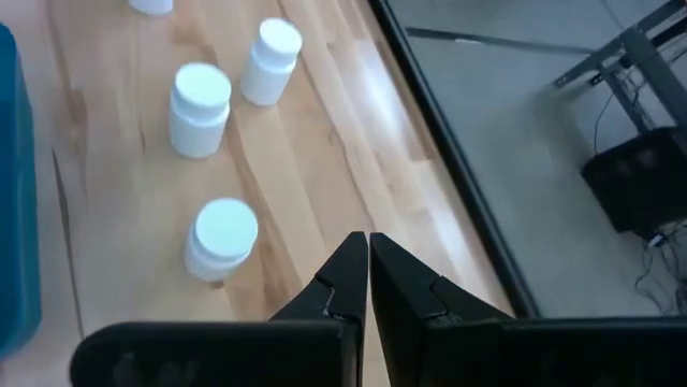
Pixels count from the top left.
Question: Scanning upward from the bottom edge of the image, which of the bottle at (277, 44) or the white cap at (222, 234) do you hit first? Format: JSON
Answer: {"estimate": "the white cap"}

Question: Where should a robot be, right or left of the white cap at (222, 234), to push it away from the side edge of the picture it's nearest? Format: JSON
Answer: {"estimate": "left"}

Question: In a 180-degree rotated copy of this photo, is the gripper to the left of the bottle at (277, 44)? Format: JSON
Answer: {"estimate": "yes"}

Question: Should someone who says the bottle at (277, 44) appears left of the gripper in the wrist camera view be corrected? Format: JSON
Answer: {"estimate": "no"}

